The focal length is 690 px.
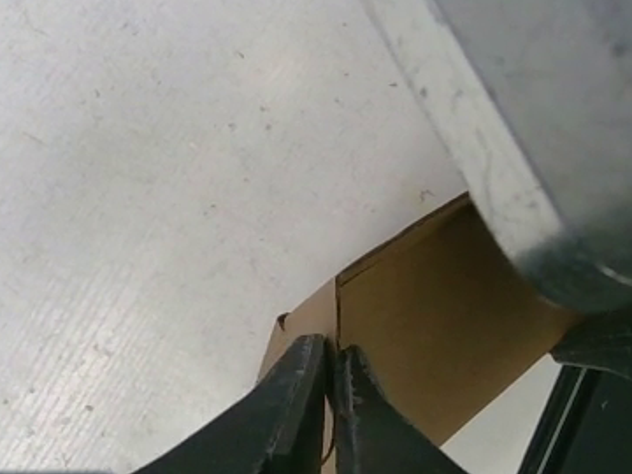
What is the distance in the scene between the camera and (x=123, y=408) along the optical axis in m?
0.303

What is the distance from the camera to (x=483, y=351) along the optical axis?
18.2cm

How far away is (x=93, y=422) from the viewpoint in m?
0.300

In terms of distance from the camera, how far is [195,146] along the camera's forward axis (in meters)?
0.337

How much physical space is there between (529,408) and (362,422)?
0.889 feet

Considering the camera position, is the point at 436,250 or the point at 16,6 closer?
the point at 436,250

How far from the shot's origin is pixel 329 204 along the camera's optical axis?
0.343m

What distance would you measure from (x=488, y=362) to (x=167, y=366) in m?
0.172

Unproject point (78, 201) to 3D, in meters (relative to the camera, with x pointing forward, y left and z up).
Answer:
(0.321, 0.108, 0.016)

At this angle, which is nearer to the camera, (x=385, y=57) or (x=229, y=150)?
(x=229, y=150)

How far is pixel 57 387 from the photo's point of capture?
0.300 meters

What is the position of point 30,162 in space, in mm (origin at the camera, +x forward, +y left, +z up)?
(321, 129, 33)

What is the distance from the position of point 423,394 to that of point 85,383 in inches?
7.22

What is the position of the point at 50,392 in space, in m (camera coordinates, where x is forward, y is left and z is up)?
(0.299, 0.114, -0.067)

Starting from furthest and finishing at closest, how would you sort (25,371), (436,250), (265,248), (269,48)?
(269,48) > (265,248) > (25,371) > (436,250)

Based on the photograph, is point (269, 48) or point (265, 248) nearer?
point (265, 248)

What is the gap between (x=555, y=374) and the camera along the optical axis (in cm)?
34.6

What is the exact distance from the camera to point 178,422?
30.6 centimetres

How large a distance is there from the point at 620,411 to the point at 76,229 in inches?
11.19

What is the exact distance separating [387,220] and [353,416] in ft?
0.831

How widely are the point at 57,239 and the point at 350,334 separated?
0.658ft

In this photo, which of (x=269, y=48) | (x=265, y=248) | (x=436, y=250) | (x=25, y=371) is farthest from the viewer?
(x=269, y=48)

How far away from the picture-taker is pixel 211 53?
35.0 cm
